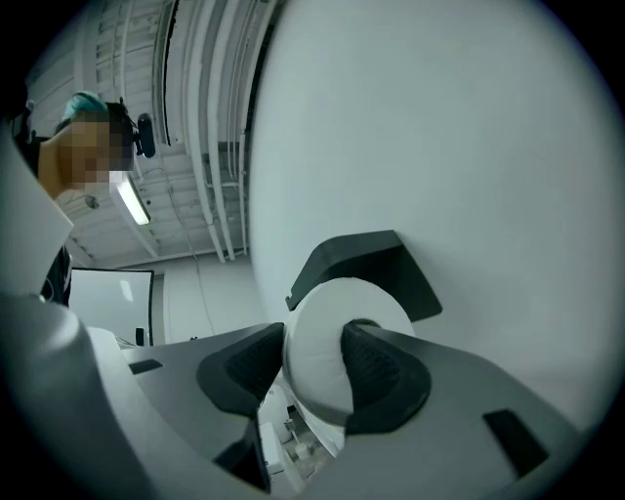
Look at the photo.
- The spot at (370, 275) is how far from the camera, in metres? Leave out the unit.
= 0.183
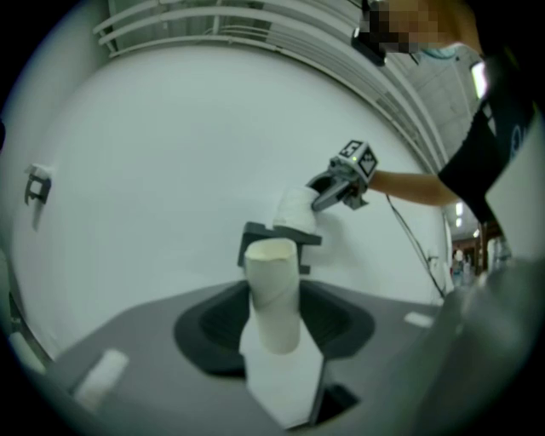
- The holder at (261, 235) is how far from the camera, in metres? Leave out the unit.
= 0.236
